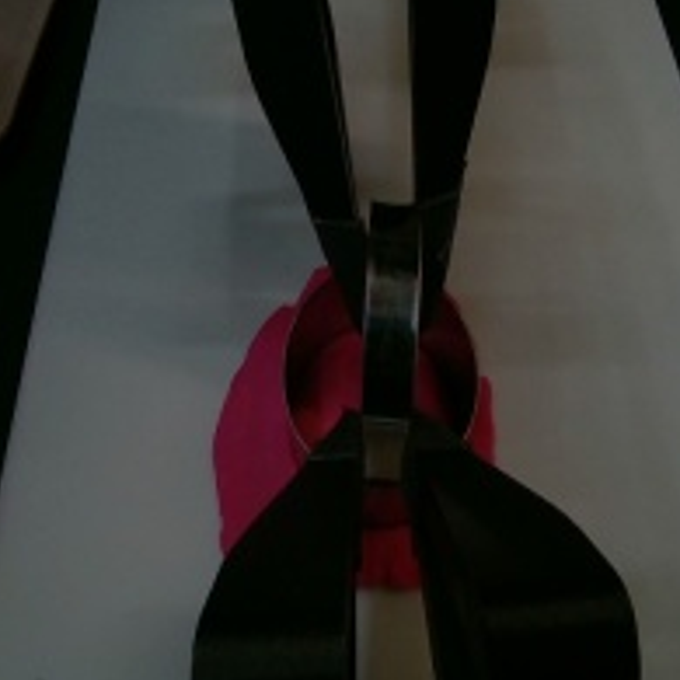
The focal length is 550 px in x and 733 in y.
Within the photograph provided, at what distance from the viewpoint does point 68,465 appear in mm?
144

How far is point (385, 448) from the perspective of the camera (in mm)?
121

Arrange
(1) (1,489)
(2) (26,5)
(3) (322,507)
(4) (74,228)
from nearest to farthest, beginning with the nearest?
(3) (322,507) → (1) (1,489) → (4) (74,228) → (2) (26,5)

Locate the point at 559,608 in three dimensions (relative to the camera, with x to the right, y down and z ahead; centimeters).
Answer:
(3.0, 2.7, 7.1)

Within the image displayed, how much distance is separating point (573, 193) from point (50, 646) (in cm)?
17.6

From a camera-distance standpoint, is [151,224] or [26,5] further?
[26,5]

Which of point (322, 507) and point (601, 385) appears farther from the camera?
point (601, 385)

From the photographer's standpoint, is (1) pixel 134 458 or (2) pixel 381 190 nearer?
(1) pixel 134 458

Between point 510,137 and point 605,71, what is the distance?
0.043 metres

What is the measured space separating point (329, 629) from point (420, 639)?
0.220 feet

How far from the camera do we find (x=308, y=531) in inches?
3.76

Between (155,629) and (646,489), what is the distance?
0.130m

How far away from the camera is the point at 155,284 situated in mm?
161

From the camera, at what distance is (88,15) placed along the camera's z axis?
0.648ft

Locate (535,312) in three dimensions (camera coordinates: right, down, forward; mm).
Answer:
(58, -6, 161)

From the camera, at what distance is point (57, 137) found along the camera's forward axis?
0.179 meters

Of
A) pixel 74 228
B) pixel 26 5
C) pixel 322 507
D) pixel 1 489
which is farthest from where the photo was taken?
pixel 26 5

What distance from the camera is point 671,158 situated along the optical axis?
0.585 ft

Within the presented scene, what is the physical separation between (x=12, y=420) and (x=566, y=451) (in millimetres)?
150

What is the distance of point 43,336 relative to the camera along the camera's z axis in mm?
155

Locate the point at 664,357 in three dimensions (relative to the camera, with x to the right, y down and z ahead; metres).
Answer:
(0.095, 0.004, 0.155)

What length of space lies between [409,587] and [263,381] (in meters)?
0.057

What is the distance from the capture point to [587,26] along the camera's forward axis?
19.7 centimetres
